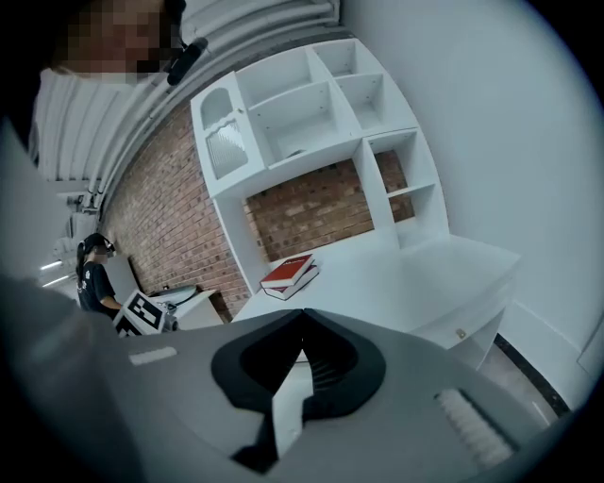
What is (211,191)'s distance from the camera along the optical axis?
1.863 ft

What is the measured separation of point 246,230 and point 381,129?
0.827 meters

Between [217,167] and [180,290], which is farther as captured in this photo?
[180,290]

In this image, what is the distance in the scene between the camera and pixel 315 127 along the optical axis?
687mm

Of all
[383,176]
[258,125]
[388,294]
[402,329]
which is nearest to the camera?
[402,329]

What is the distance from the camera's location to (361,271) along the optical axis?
21.11 inches

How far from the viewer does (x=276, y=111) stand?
1.838 feet

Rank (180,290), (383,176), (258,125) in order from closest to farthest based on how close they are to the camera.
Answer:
1. (258,125)
2. (383,176)
3. (180,290)

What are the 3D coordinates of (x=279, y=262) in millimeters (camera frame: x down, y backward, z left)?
(146, -860, 146)

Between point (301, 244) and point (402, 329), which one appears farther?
point (301, 244)

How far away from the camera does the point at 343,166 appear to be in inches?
30.67

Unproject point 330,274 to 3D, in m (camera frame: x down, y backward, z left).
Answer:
(0.155, -0.614, -0.120)

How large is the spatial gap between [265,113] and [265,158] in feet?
0.859

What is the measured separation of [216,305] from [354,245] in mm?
1240

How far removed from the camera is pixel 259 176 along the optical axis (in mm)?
582

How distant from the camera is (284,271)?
0.618 meters

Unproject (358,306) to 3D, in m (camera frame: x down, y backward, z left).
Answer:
(0.190, -0.368, -0.154)

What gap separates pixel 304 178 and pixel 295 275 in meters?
0.578

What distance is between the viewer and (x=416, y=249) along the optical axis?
51.0 cm

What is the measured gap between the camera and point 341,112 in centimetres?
50.8

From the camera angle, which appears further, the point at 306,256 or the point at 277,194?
the point at 277,194

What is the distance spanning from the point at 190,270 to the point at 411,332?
4.923ft

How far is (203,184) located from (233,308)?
1031mm
